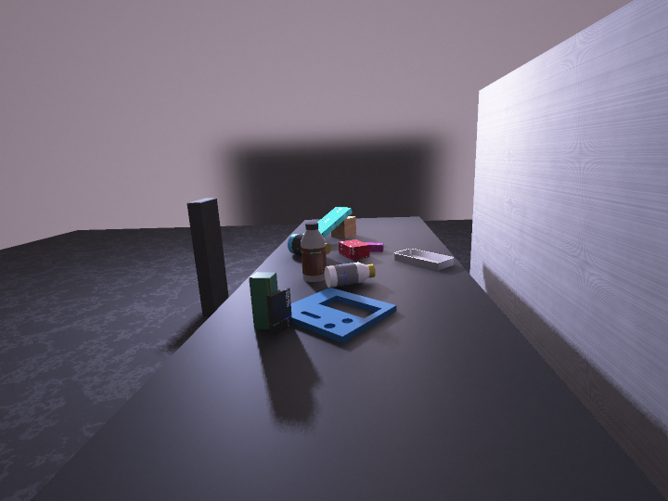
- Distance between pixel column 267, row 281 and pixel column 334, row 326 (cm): 13.0 cm
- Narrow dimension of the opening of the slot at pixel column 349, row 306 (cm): 5.2 cm
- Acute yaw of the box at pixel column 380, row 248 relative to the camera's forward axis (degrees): 74°
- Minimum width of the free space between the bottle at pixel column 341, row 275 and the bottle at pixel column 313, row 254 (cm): 2.3 cm
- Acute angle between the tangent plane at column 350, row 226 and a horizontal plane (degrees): 90°
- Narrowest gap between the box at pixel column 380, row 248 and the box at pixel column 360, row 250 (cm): 1.0 cm
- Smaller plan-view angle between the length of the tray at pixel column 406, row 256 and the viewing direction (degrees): 38°
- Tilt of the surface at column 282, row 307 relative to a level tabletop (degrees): 90°
